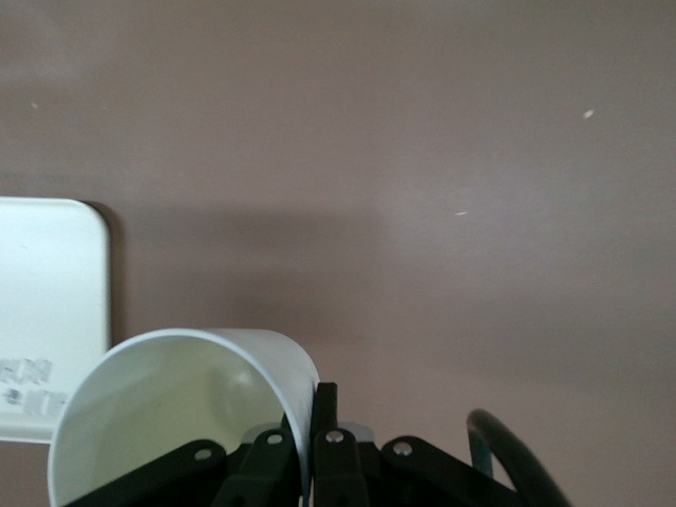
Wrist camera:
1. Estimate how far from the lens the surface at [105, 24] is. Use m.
approximately 0.348 m
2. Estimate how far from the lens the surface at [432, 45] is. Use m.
approximately 0.331 m
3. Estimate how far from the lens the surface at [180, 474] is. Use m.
approximately 0.100 m
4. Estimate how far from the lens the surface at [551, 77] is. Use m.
approximately 0.327 m
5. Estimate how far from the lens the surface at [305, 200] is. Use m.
approximately 0.347 m
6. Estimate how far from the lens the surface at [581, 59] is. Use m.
approximately 0.324 m
